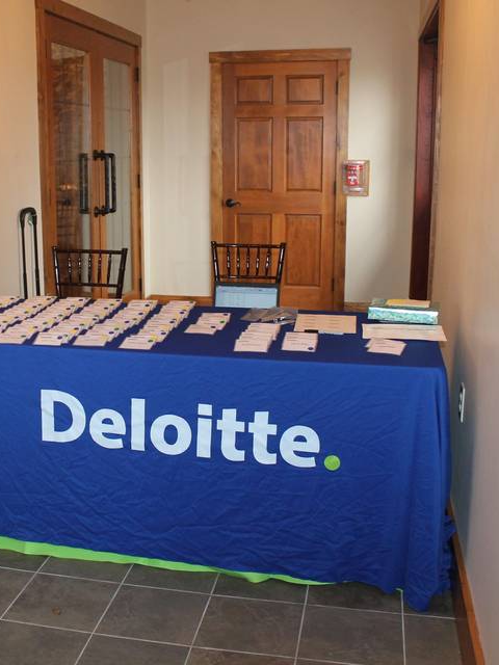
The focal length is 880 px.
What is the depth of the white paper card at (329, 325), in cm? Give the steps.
Endpoints: (294, 322), (357, 325)
Real size: about 23.5 cm
Apparent size = sqrt((357 - 294)^2 + (325 - 322)^2) = 63 px
Distance = focal length * real size / apparent size = 880 * 23.5 / 63 = 328.3 cm
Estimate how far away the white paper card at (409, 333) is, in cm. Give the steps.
Endpoints: (362, 332), (444, 333)
Real size: about 28.7 cm
Apparent size = sqrt((444 - 362)^2 + (333 - 332)^2) = 82 px
Distance = focal length * real size / apparent size = 880 * 28.7 / 82 = 308.0 cm
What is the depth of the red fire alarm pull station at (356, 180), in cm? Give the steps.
Endpoints: (356, 159), (356, 196)
Real size: about 29.0 cm
Apparent size = 196 - 159 = 37 px
Distance = focal length * real size / apparent size = 880 * 29.0 / 37 = 689.7 cm
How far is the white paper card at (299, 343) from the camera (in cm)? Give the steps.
Endpoints: (282, 341), (317, 342)
Real size: about 12.0 cm
Apparent size = sqrt((317 - 282)^2 + (342 - 341)^2) = 35 px
Distance = focal length * real size / apparent size = 880 * 12.0 / 35 = 301.7 cm
